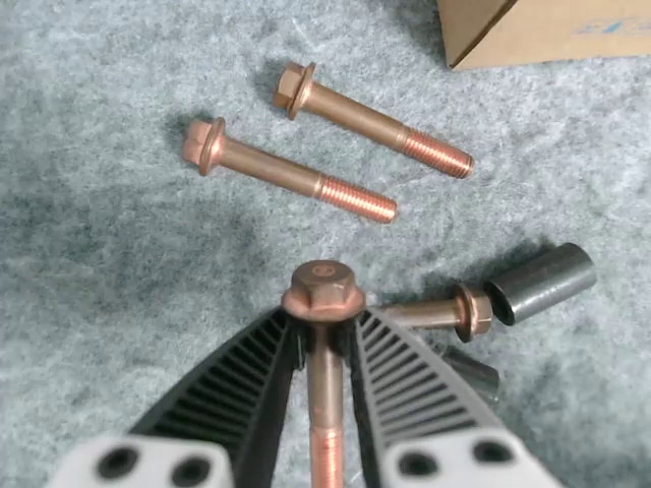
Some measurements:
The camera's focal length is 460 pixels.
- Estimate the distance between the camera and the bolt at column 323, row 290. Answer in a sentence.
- From where the picture was taken, the bolt at column 323, row 290 is about 11.1 cm away.
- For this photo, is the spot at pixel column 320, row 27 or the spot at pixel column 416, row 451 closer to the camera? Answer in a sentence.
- For the spot at pixel column 320, row 27 versus the spot at pixel column 416, row 451, closer to the camera is the spot at pixel column 416, row 451.
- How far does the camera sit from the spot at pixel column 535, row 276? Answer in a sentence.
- In this image, the depth of the spot at pixel column 535, row 276 is roughly 15.9 cm.
